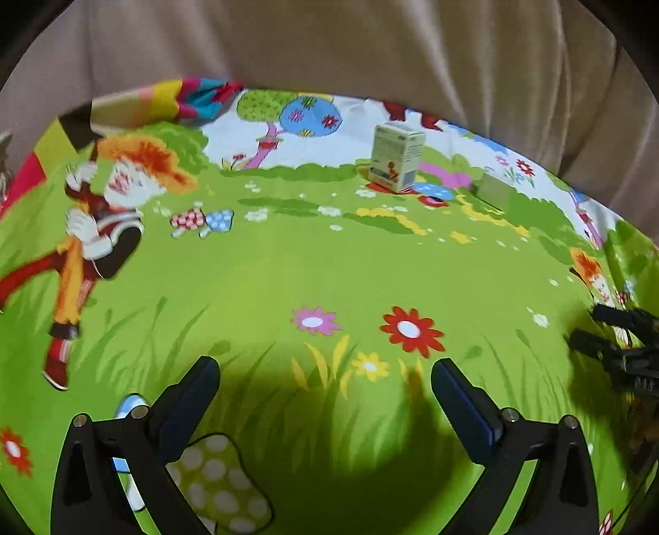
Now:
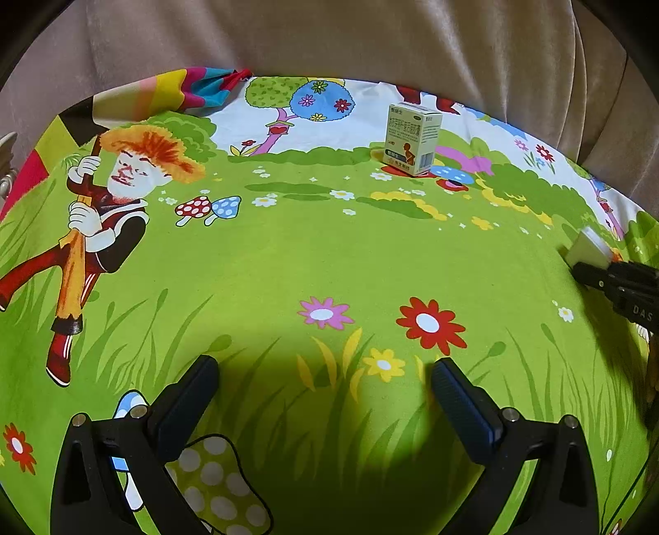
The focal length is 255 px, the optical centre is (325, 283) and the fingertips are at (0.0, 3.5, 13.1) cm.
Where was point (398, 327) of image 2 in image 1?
[382, 333]
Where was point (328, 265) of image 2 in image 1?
[317, 277]
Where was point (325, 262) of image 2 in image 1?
[314, 274]
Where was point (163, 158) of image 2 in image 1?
[158, 168]
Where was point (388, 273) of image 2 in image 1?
[372, 284]
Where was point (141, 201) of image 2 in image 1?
[137, 210]
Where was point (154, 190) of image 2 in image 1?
[149, 200]
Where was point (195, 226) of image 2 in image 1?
[190, 238]
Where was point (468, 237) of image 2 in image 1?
[447, 250]
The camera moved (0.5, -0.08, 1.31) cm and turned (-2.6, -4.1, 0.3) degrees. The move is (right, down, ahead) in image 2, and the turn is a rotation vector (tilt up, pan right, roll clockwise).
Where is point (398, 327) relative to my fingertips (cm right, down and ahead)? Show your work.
In image 1: (382, 333)
Lens distortion: small
With the camera's turn undone = (382, 333) rotated by (2.6, 4.1, -0.3) degrees = (401, 322)
Shift in y = 322 - 327 = -5 px, too small to triangulate
Estimated depth: about 12.8 cm
Right of the camera: about 3.8 cm
Down from the camera: about 2.3 cm
Offset = (right, down, depth) - fingertips = (3.8, 2.3, 12.8) - (0.0, 3.5, 13.1) = (3.8, -1.2, -0.3) cm
Between the fingers? maybe
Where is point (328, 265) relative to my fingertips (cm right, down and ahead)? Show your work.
In image 1: (317, 277)
Lens distortion: small
With the camera's turn undone = (317, 277) rotated by (2.6, 4.1, -0.3) degrees = (335, 265)
Shift in x = 335 - 328 = 7 px, too small to triangulate
Estimated depth: about 15.4 cm
Right of the camera = (x - centre x) * depth / focal length = (328 - 325) * 15.4 / 255 = 0.2 cm
Down from the camera = (y - centre y) * depth / focal length = (265 - 283) * 15.4 / 255 = -1.1 cm
Offset = (right, down, depth) - fingertips = (0.2, -1.1, 15.4) - (0.0, 3.5, 13.1) = (0.2, -4.6, 2.3) cm
Between the fingers? no
